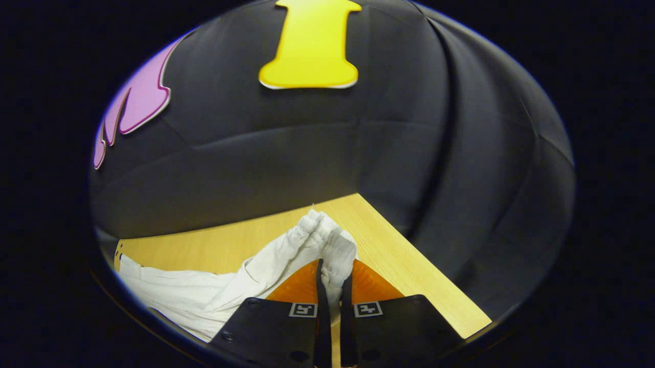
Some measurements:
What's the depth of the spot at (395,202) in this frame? 442 mm
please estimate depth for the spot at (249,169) 258 mm
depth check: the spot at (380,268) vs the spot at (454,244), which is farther The spot at (454,244)
